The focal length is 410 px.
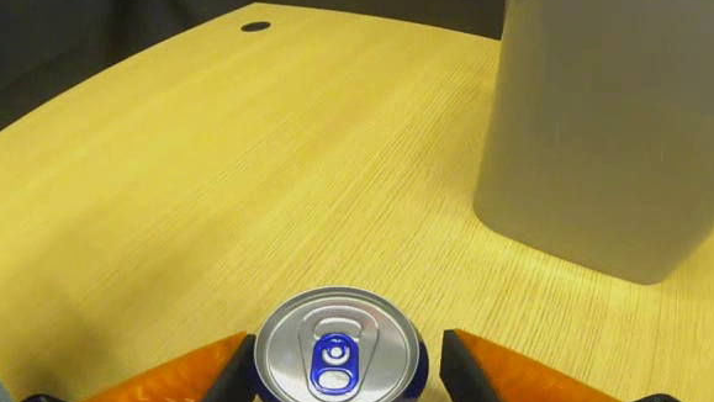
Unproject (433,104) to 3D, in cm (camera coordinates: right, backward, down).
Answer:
(8.3, -40.8, -11.8)

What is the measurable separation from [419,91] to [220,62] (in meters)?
0.29

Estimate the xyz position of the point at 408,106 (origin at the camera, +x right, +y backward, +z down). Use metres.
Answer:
(0.056, -0.405, -0.113)

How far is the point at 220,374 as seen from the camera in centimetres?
11.4

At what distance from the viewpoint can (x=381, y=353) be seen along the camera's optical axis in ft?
0.41

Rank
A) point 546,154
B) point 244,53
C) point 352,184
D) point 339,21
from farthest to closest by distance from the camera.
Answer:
point 339,21 > point 244,53 > point 352,184 > point 546,154

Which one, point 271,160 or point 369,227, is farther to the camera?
point 271,160

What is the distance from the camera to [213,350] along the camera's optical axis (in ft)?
0.43

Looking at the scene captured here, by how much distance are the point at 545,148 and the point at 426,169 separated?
0.13 m

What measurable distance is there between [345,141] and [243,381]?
0.28 m

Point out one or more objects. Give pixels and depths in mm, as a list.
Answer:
- can (339,359): 122 mm

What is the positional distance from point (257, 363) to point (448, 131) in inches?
12.24

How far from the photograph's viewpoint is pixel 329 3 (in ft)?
2.07

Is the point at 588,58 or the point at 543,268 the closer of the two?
the point at 588,58

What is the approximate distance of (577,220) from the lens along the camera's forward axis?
0.23 meters

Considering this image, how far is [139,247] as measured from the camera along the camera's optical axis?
0.27m

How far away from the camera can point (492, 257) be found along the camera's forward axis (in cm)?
26.5

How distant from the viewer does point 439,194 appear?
311 mm
